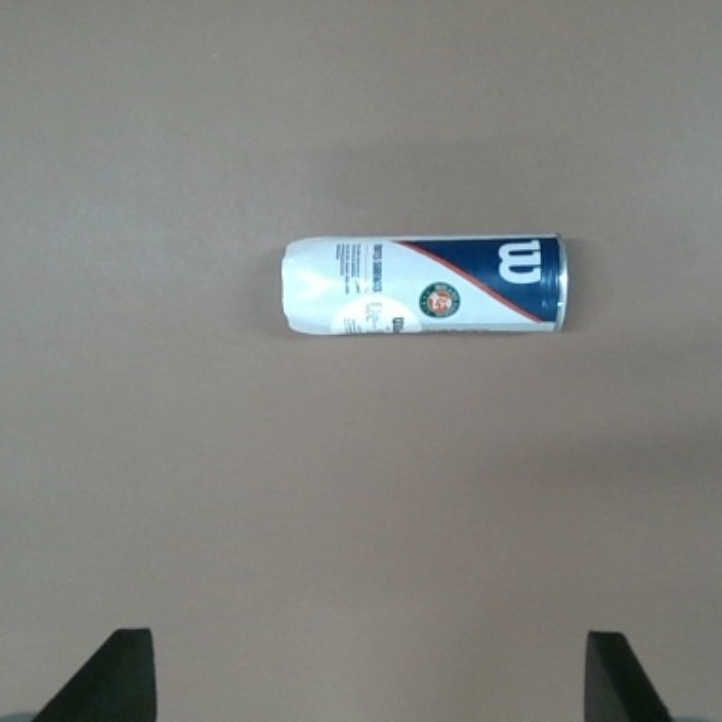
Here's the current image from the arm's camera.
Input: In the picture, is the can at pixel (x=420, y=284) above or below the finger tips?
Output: above
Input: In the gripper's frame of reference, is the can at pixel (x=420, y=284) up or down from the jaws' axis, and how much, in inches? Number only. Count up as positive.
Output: 4
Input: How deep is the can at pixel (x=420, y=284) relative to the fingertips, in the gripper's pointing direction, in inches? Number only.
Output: 15
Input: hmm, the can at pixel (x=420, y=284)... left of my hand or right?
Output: right
